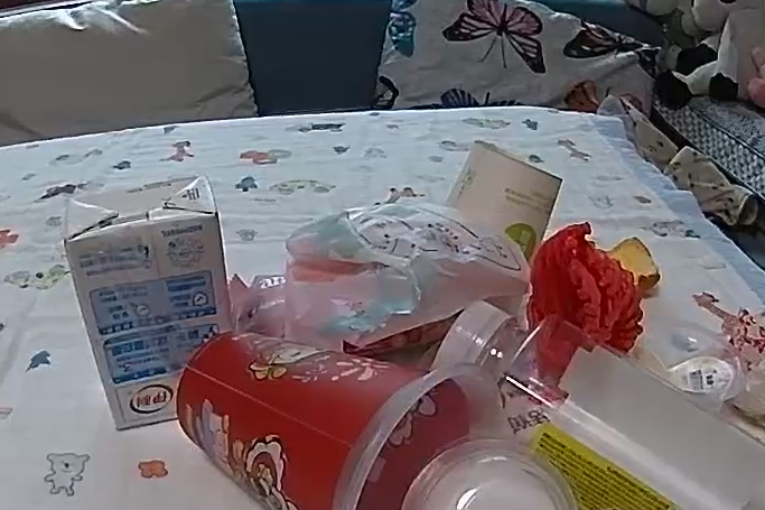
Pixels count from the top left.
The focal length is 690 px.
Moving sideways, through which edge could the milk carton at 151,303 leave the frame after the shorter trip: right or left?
Left.
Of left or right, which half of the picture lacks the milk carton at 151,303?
Right.
